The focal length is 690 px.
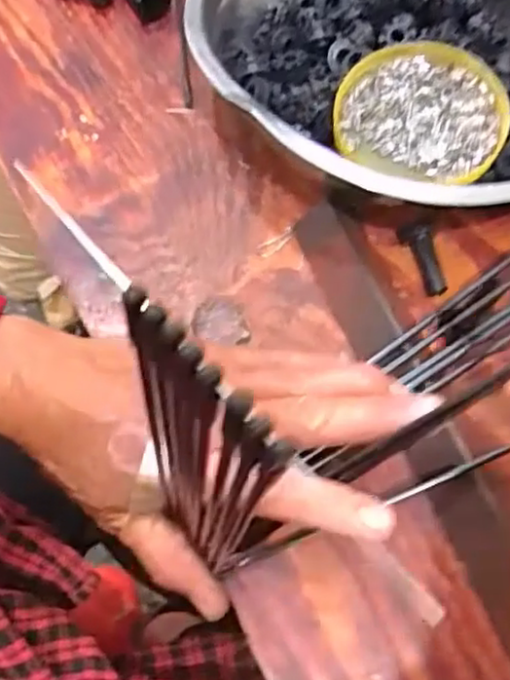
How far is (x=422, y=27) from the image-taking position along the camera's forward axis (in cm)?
37.2

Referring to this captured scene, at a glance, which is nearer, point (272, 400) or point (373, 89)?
point (272, 400)

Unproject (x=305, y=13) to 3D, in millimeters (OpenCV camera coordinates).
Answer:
(28, -184, 387)

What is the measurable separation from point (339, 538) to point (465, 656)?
6.9cm

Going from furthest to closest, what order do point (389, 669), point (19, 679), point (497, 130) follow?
point (19, 679)
point (497, 130)
point (389, 669)

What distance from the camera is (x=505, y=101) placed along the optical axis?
1.144 feet

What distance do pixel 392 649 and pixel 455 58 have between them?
28.4cm

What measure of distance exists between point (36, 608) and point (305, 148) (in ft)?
1.121

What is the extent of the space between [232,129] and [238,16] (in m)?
0.064

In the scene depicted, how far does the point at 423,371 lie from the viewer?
0.315m

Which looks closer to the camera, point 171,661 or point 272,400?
point 272,400

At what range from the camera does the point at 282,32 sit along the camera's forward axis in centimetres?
38.6

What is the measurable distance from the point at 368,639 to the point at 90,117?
30.7 centimetres

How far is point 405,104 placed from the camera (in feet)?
1.159

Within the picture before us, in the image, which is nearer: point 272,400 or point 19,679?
point 272,400

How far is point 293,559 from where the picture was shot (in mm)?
298

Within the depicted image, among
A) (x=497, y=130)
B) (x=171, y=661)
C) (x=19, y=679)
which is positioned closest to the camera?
(x=497, y=130)

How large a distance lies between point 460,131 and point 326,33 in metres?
0.100

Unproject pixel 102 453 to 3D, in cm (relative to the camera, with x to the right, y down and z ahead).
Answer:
(-6.3, 4.7, 28.3)

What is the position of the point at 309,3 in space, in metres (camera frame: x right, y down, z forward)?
(0.031, -0.191, 0.391)

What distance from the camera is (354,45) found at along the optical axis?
1.252 feet

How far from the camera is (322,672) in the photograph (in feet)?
0.932

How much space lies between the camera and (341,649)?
0.287 m
